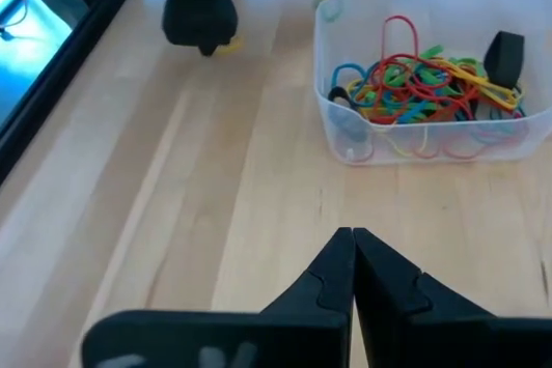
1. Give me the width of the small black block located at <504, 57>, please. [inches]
Best guess: 1.3in.
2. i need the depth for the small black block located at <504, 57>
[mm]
Approximately 300mm.
